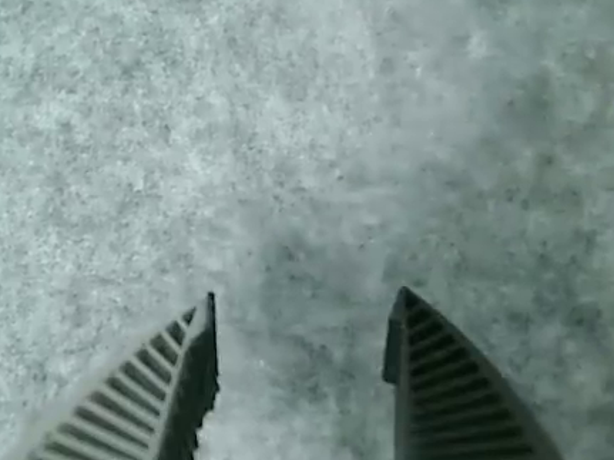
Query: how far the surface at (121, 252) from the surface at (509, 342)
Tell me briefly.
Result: Estimated: 7.9 centimetres.
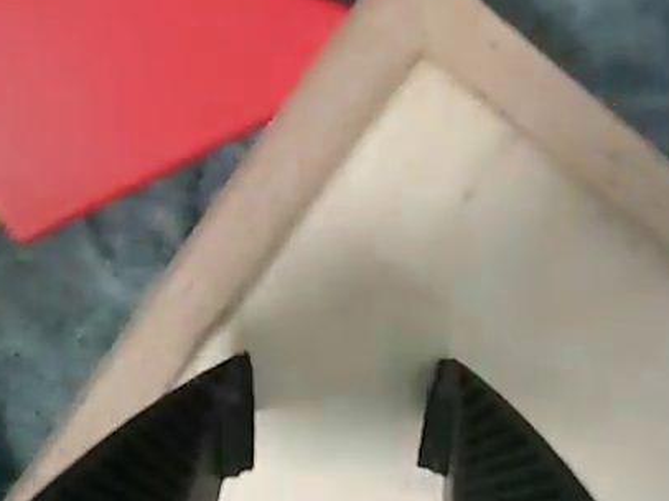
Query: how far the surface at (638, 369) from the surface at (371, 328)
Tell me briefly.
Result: Estimated: 4.8 centimetres.
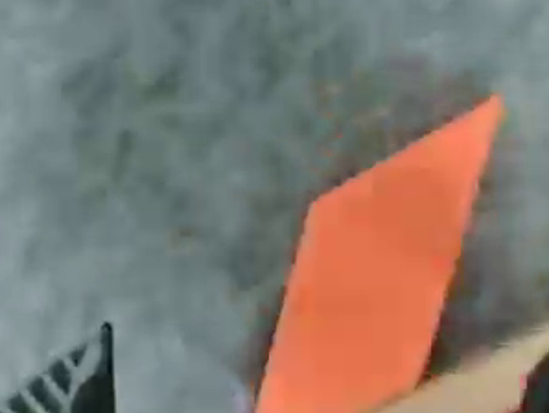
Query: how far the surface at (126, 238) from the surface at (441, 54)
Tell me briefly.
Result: Estimated: 6.2 centimetres.
